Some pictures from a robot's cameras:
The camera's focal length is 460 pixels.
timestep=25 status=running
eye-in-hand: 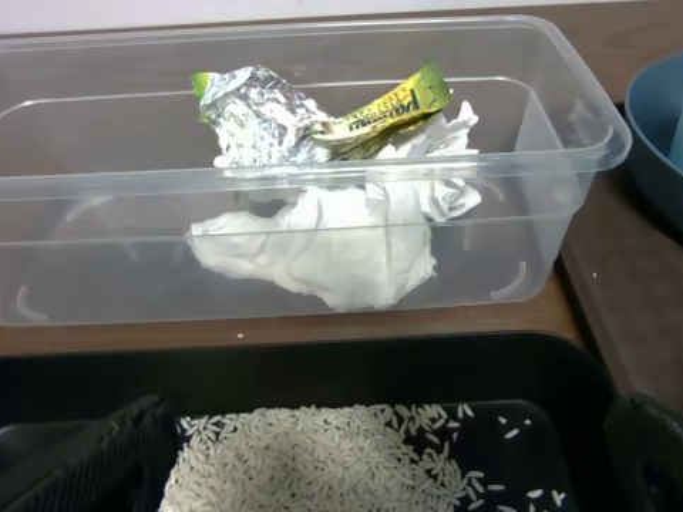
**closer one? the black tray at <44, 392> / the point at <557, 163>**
point at <557, 163>

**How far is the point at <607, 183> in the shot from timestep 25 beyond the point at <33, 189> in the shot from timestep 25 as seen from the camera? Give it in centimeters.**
11.0

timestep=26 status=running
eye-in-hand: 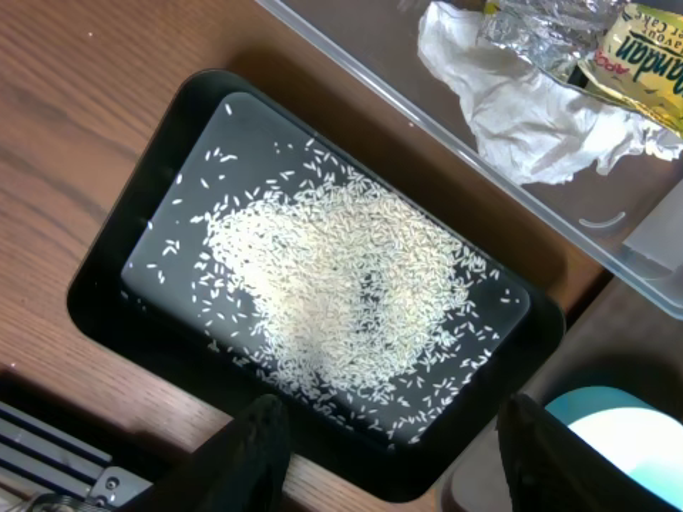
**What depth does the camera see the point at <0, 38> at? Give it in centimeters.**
29.4

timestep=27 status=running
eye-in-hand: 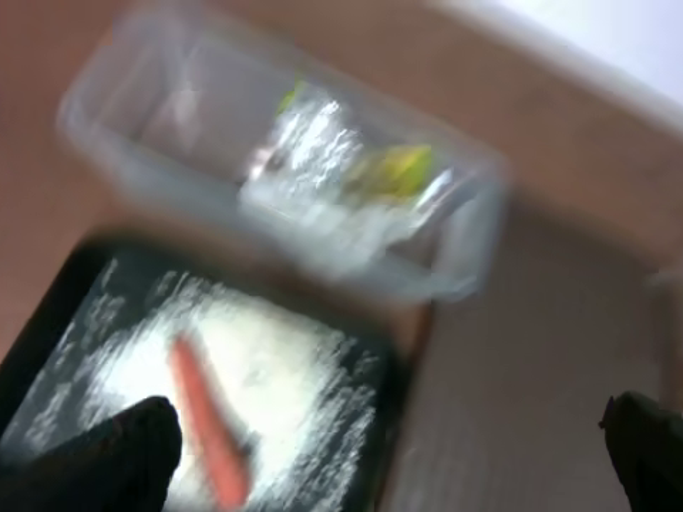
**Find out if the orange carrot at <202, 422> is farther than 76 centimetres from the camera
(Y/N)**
N

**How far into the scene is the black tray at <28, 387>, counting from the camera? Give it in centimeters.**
35.2

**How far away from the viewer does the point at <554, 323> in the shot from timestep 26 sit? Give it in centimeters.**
29.1

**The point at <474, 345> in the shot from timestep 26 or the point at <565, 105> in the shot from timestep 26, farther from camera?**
point at <474, 345> in the shot from timestep 26

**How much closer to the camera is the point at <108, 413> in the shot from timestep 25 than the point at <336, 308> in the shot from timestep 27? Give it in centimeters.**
20.8

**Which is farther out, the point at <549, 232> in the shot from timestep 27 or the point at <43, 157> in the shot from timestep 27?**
point at <549, 232> in the shot from timestep 27

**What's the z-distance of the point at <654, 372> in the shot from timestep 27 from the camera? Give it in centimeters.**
46.9

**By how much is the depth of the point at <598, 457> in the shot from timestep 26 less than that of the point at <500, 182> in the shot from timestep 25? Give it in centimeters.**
10.3

